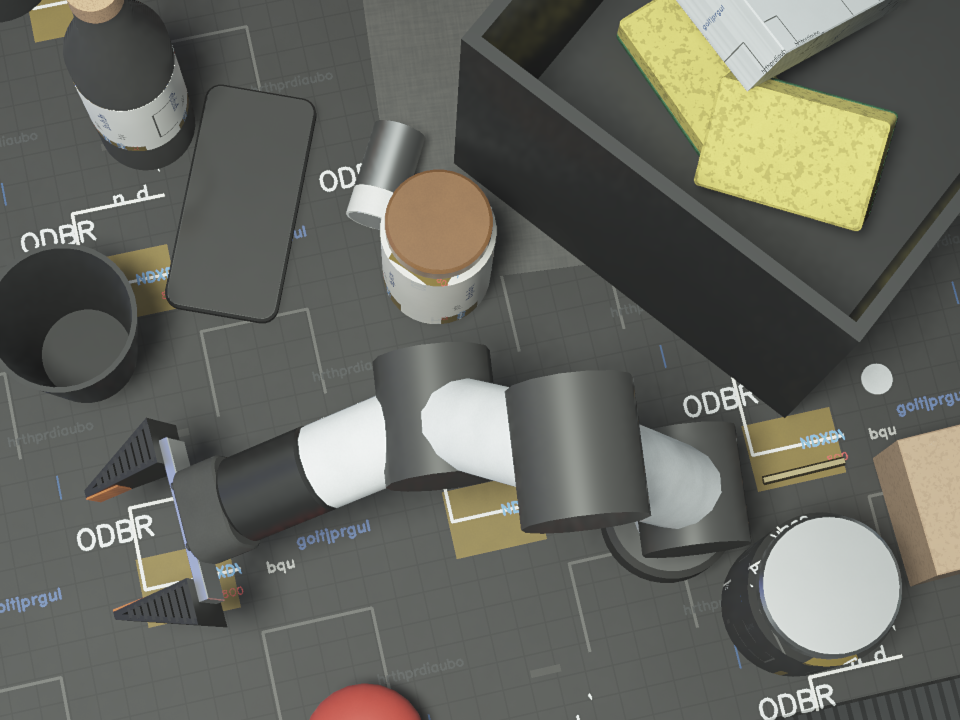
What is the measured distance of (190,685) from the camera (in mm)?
1234

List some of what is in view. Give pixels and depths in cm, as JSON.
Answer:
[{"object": "cup", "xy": [68, 323], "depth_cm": 127.2}, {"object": "battery", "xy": [384, 170], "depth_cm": 126.8}]

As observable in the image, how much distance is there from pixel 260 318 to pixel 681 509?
0.327 meters

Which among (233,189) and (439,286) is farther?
(233,189)

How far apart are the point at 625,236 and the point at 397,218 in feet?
0.429

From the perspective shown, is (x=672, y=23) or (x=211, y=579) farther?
(x=672, y=23)

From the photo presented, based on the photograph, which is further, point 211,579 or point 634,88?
point 634,88

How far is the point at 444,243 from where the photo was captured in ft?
3.826

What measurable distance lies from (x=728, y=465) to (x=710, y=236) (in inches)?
5.15

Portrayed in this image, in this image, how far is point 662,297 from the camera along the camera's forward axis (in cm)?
123.8

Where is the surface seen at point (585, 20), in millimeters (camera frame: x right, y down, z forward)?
(67, -215, 1319)

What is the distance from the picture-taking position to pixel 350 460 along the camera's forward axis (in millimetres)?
1059

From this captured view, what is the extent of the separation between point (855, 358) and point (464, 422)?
0.371m

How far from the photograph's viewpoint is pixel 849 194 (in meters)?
1.236

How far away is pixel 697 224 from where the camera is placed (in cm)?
108.1

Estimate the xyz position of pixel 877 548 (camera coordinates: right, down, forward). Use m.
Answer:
(0.217, 0.103, 1.134)

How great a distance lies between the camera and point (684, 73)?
1.290 meters

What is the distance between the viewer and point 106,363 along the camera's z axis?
1268 millimetres
